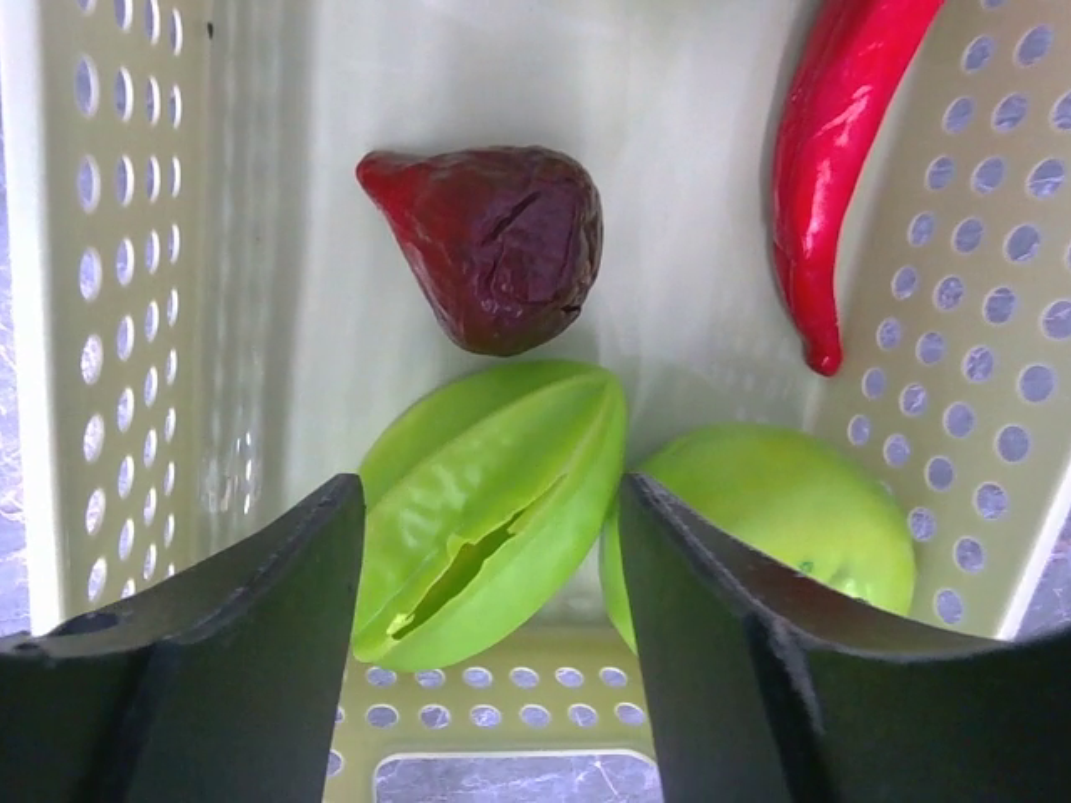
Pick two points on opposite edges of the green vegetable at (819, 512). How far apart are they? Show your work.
Physical size ~ 6.3 cm
Opposite edges: (683, 437), (914, 564)
Apparent size = sqrt((914 - 683)**2 + (564 - 437)**2) = 264 px
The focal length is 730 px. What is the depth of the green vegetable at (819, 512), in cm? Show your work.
Distance = focal length * physical size / apparent size = 730 * 6.3 / 264 = 17.4 cm
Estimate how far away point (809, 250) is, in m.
0.20
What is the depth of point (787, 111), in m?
0.19
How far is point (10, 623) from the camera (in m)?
0.21
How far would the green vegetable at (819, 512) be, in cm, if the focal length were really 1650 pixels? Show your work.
Distance = focal length * physical size / apparent size = 1650 * 6.3 / 264 = 39.4 cm
